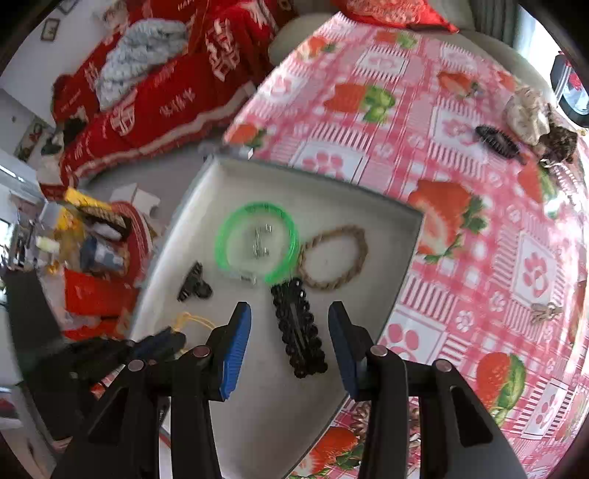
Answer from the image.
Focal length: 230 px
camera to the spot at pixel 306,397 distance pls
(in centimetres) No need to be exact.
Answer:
approximately 16 centimetres
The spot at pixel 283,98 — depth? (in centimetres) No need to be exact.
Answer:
approximately 26 centimetres
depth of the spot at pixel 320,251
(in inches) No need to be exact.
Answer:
approximately 7 inches
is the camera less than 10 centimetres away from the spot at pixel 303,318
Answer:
nope
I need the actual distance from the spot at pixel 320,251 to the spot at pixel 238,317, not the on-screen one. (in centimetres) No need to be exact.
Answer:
approximately 10 centimetres
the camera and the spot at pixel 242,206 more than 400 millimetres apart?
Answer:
nope
